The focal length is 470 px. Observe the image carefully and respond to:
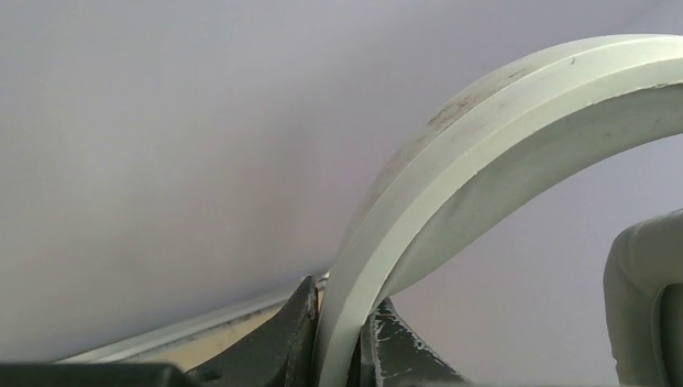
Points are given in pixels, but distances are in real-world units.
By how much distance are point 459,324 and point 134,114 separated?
2.099 feet

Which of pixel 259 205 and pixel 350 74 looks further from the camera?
pixel 259 205

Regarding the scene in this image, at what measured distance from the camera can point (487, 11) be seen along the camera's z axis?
1.322ft

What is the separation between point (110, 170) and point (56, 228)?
0.066 metres

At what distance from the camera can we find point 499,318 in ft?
2.400

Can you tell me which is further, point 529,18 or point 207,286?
point 207,286

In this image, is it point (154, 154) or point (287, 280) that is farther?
point (287, 280)

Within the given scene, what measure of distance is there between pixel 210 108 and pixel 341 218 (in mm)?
365

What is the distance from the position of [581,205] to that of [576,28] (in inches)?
9.92

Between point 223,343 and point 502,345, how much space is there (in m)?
0.425

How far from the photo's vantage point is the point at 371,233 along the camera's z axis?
10.0cm

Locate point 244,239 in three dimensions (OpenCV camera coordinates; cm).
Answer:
(-10.9, 5.2, 54.5)

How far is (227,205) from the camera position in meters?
0.454

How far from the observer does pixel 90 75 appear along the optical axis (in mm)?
253

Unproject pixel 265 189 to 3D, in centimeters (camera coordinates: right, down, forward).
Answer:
(-7.4, -0.3, 47.0)

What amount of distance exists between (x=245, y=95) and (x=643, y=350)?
27.5 cm

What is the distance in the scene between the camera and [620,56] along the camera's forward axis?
0.095 metres

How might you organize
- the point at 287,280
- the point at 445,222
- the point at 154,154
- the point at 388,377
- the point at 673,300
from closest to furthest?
the point at 388,377
the point at 445,222
the point at 673,300
the point at 154,154
the point at 287,280

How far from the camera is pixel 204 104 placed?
0.320 m

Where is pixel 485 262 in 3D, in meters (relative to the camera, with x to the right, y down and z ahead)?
(0.232, 0.110, 0.743)

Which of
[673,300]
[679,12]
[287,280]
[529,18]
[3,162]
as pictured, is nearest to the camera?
[673,300]

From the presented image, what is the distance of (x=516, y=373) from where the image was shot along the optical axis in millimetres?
717

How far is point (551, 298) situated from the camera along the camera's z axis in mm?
680
